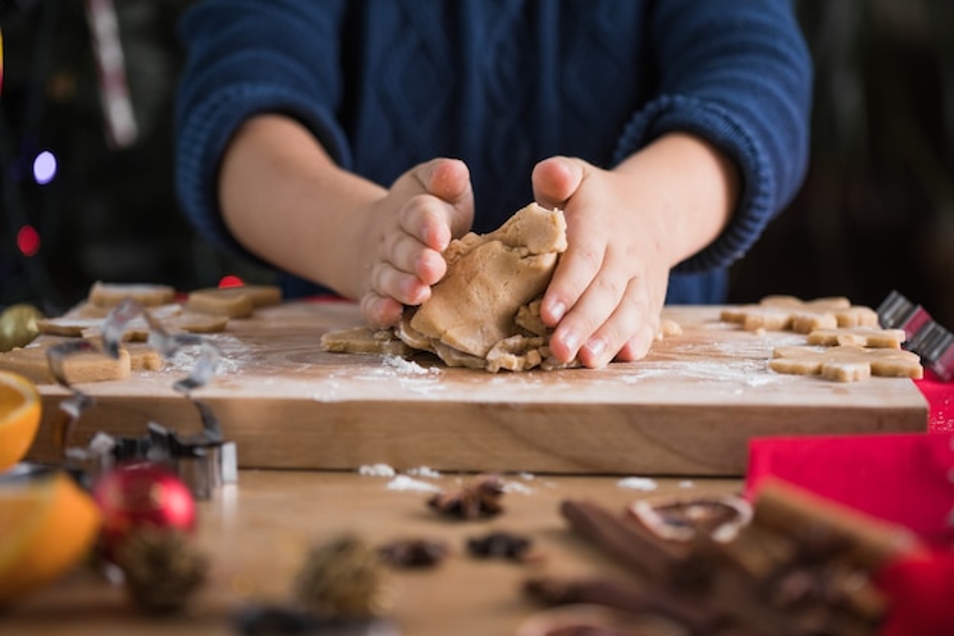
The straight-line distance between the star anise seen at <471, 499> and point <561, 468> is 0.08 m.
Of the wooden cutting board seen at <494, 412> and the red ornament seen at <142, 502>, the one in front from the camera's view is the red ornament.
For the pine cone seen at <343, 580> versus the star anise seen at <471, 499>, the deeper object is the star anise.
